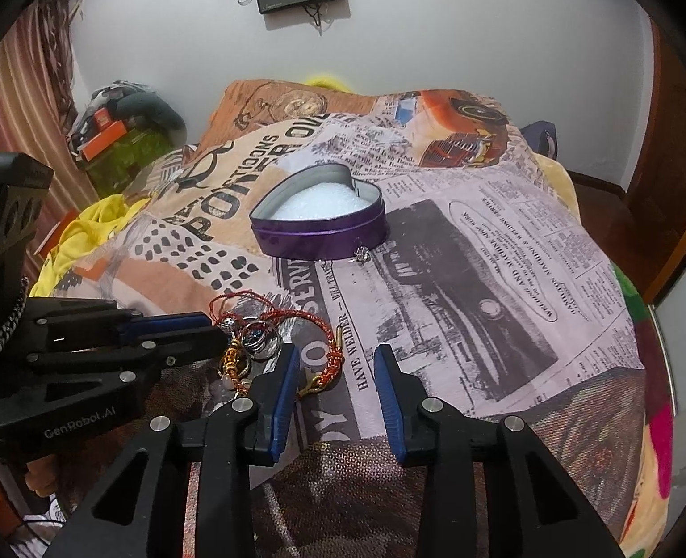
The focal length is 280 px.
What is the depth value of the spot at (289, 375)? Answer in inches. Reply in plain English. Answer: It's about 3.6 inches away.
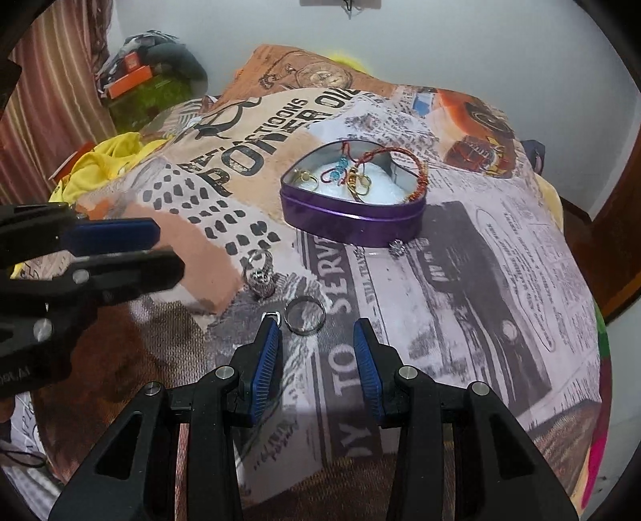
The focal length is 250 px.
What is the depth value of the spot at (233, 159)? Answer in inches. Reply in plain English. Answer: It's about 8.3 inches away.
